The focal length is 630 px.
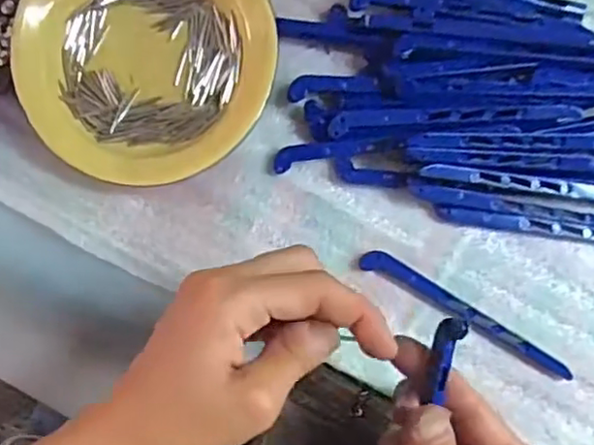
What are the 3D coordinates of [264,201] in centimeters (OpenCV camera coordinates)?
(-1.9, -1.1, 34.9)

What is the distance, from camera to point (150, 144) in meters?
0.344

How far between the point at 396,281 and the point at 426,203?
0.145 ft

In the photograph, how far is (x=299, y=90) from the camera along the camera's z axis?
1.153 ft

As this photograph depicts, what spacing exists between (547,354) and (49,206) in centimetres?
27.6

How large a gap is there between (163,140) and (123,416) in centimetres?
16.4

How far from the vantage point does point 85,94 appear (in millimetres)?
340

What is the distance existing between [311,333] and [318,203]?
0.106 meters

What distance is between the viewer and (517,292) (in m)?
0.362

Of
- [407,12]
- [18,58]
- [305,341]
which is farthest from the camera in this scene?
[407,12]

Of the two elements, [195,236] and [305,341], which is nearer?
[305,341]

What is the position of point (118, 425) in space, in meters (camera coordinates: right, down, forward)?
(-0.071, 0.081, 0.237)

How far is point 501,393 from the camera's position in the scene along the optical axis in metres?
0.355

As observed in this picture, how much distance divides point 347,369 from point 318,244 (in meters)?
0.069

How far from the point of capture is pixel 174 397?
23.5 centimetres

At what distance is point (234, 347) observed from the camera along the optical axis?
24.2cm

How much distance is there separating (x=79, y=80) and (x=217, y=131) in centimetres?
8.1

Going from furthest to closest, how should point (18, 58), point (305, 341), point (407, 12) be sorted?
point (407, 12), point (18, 58), point (305, 341)

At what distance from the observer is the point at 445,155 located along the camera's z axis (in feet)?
1.160

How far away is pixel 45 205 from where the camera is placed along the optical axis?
33.2 cm

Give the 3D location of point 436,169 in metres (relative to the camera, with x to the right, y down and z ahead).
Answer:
(0.069, -0.026, 0.355)

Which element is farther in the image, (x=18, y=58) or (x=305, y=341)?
(x=18, y=58)
